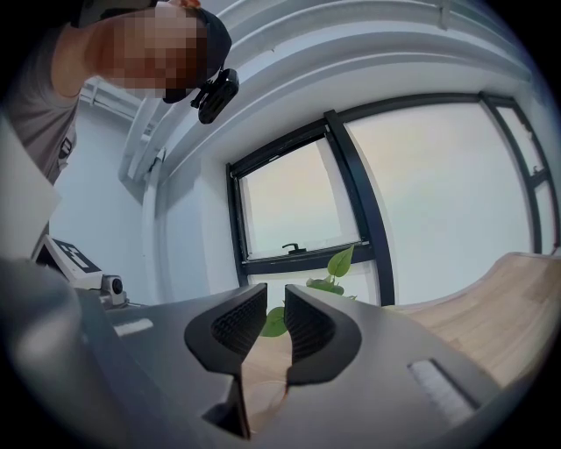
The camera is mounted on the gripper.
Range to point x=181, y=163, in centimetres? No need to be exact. 102
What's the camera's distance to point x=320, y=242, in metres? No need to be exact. 0.75
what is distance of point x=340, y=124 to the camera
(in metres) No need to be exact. 0.65
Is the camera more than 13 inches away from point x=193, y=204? yes
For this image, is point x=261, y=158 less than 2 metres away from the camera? yes
